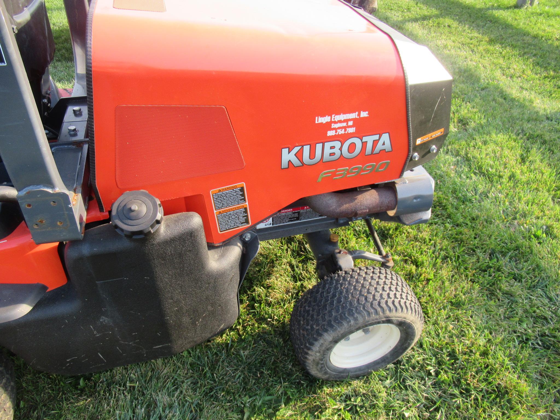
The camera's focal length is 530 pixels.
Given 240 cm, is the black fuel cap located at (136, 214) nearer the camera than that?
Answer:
Yep.
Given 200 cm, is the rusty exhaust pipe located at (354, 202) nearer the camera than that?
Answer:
Yep.
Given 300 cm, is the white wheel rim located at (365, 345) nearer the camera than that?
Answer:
Yep.
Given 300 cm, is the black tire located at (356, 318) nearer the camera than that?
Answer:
Yep.
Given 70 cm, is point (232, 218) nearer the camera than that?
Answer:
Nope.
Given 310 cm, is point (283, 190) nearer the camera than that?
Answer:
Yep.
